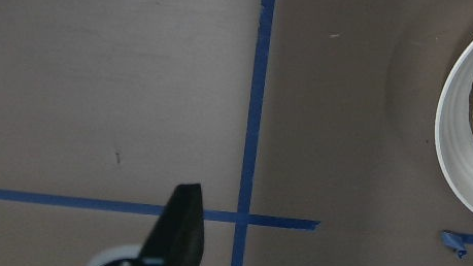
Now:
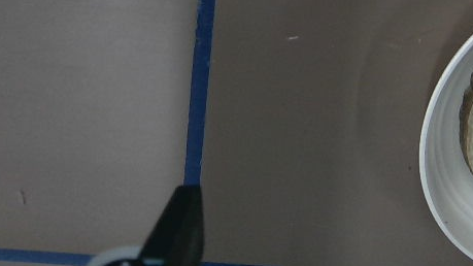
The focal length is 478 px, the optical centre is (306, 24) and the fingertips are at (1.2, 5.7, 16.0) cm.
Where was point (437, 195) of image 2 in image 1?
[449, 162]
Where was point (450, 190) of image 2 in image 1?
[461, 160]
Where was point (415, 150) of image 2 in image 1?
[432, 126]
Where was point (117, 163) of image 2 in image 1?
[193, 132]
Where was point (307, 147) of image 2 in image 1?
[345, 123]
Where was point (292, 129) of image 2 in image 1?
[332, 107]
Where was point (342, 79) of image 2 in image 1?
[374, 69]
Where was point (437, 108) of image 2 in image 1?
[450, 93]
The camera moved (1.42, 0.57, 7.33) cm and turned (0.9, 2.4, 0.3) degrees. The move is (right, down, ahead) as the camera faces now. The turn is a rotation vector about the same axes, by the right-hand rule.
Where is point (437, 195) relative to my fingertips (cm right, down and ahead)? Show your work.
Same point in image 1: (449, 162)
Lens distortion: small
Without the rotation = (449, 162) rotated by (-0.9, -2.4, -0.3) degrees = (429, 168)
Shift in y = 168 - 195 = -27 px
Pixels from centre = 168 - 24 = 144 px
Depth = (focal length * move down - pixels from centre * move ahead) / shift = (478 * 0.57 - 144 * 7.33) / (-27) = (272.46 - 1055.52) / (-27) = -783.06 / (-27) = 29.0 cm
Right of the camera = (x - centre x) * depth / focal length = (437 - 306) * 29.0 / 478 = 7.9 cm
Down from the camera = (y - centre y) * depth / focal length = (195 - 24) * 29.0 / 478 = 10.4 cm
Offset = (right, down, depth) - fingertips = (7.9, 10.4, 29.0) - (1.2, 5.7, 16.0) = (6.7, 4.7, 13.0) cm
Between the fingers? no
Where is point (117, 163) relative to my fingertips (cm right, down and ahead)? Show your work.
Same point in image 1: (193, 132)
Lens distortion: small
Without the rotation = (193, 132) rotated by (-0.9, -2.4, -0.3) degrees = (172, 142)
Shift in x = 172 - 117 = 55 px
Pixels from centre = 172 - 306 = -134 px
Depth = (focal length * move right - pixels from centre * move ahead) / shift = (478 * 1.42 - (-134) * 7.33) / 55 = (678.76 - (-982.22)) / 55 = 1660.98 / 55 = 30.2 cm
Right of the camera = (x - centre x) * depth / focal length = (117 - 306) * 30.2 / 478 = -11.9 cm
Down from the camera = (y - centre y) * depth / focal length = (163 - 24) * 30.2 / 478 = 8.8 cm
Offset = (right, down, depth) - fingertips = (-11.9, 8.8, 30.2) - (1.2, 5.7, 16.0) = (-13.1, 3.1, 14.2) cm
Between the fingers? no
